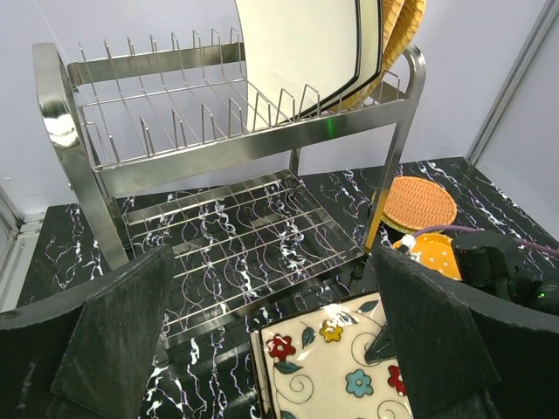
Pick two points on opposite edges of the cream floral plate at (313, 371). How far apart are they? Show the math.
Real size ~ 18.3 cm
Edges: (259, 390), (384, 357)
Size in pixels = sqrt((384 - 259)**2 + (390 - 357)**2) = 129 px
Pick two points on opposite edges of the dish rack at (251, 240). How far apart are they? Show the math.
Real size ~ 42.4 cm
Edges: (227, 42), (248, 310)
Size in pixels = sqrt((248 - 227)**2 + (310 - 42)**2) = 269 px
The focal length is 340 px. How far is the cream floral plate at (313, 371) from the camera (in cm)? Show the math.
Depth = focal length * real size / size in pixels = 340 * 18.3 / 129 = 48.2 cm
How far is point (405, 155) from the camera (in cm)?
94.0
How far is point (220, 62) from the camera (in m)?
0.520
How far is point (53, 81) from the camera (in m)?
0.285
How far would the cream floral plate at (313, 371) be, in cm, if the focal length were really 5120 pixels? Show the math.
Depth = focal length * real size / size in pixels = 5120 * 18.3 / 129 = 726.3 cm
